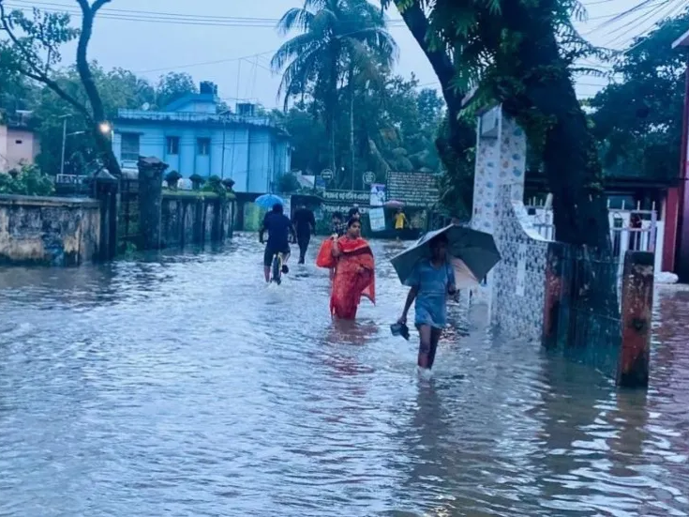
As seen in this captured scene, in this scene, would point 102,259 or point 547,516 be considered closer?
point 547,516

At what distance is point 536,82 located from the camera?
12944mm

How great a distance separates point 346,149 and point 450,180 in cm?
3717

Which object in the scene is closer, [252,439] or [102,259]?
[252,439]

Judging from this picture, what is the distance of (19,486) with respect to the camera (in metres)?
6.50

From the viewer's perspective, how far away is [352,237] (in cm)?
1542

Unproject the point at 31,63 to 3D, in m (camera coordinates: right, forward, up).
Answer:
(-9.92, 32.55, 6.18)

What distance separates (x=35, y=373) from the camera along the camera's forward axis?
10.5 metres

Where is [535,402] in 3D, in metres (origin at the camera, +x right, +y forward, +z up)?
(1.85, 10.03, -1.39)

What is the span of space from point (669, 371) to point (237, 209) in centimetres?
4632

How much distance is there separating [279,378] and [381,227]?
4163 centimetres

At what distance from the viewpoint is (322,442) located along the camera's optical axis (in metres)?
8.13

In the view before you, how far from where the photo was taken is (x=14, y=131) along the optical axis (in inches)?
2303

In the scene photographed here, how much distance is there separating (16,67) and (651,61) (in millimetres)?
21064

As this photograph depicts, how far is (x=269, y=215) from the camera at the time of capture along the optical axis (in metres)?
21.1

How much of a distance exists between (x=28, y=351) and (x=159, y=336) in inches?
82.9

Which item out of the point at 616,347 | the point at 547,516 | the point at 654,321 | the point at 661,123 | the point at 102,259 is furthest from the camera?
the point at 661,123

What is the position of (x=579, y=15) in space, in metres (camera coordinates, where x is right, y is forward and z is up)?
(3.00, 13.25, 3.09)

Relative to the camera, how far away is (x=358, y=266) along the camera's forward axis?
1559 cm

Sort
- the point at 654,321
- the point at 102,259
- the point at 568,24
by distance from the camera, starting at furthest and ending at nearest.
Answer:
the point at 102,259 > the point at 654,321 > the point at 568,24

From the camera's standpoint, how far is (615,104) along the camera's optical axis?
118 ft

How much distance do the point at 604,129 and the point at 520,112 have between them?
77.1 feet
